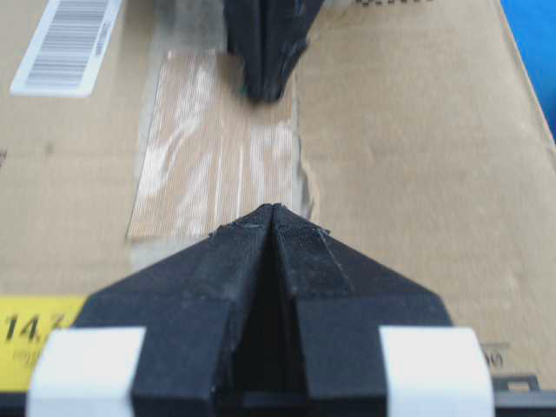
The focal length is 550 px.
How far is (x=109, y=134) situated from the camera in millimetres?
178

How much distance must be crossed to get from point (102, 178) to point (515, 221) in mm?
123

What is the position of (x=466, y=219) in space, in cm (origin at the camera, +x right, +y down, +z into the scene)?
(5.7, 0.5, 16.0)

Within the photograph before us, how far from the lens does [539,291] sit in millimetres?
149

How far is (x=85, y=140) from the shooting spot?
0.582 feet

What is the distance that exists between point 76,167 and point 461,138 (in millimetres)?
121

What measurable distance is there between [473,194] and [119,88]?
119 millimetres

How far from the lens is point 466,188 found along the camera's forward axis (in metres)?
0.165

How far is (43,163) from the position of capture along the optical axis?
0.174 m

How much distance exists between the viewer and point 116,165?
17.2 cm

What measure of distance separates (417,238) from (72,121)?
0.115 m

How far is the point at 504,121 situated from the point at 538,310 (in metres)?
0.063

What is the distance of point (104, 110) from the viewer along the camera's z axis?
183 millimetres

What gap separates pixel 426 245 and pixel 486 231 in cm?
1.8

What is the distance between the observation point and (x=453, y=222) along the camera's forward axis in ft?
0.524

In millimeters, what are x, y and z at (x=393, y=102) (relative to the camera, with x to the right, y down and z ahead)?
(42, -33, 183)

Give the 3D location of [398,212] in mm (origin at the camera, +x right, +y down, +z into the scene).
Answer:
(38, 3, 162)

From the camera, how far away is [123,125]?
180 mm
